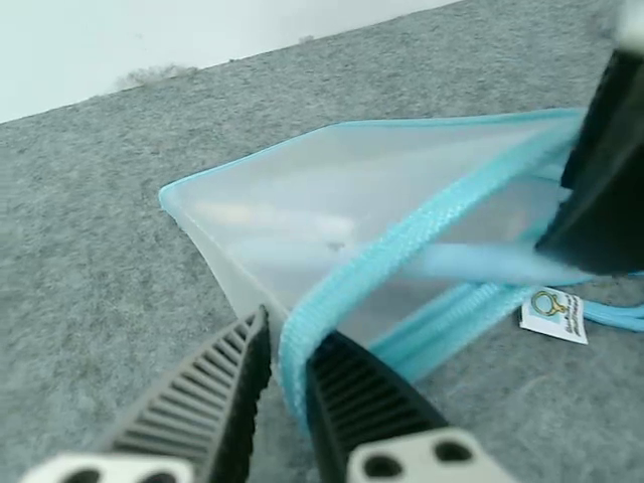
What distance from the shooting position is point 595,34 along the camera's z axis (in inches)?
15.31

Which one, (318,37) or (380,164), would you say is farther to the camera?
(318,37)

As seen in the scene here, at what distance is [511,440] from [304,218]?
0.132 metres

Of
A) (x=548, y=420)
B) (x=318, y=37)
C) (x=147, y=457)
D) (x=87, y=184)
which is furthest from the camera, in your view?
(x=318, y=37)

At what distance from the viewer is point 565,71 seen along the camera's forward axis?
0.359 m

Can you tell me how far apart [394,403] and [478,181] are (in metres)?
0.056

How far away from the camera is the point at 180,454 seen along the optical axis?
7.7 cm

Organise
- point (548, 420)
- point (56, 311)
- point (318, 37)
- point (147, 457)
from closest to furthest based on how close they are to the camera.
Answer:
1. point (147, 457)
2. point (548, 420)
3. point (56, 311)
4. point (318, 37)

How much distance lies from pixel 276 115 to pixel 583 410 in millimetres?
278

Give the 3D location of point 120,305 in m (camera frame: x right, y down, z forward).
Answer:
(-0.101, 0.030, 0.231)

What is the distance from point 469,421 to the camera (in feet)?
0.582

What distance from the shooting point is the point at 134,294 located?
0.234m

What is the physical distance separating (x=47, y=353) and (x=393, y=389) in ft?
0.627

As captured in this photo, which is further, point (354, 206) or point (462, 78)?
point (462, 78)

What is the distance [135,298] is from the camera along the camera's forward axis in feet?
0.763

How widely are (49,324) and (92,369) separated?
39mm

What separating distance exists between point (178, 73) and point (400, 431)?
41.0 cm

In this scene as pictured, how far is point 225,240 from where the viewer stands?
0.226 meters

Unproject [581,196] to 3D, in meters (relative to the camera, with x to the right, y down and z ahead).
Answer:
(0.060, -0.011, 0.106)

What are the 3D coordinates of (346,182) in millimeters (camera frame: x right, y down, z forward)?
(14, -35, 253)

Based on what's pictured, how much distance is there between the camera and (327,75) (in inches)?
15.22

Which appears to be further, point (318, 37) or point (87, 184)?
point (318, 37)

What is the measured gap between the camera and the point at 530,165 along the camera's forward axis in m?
0.112
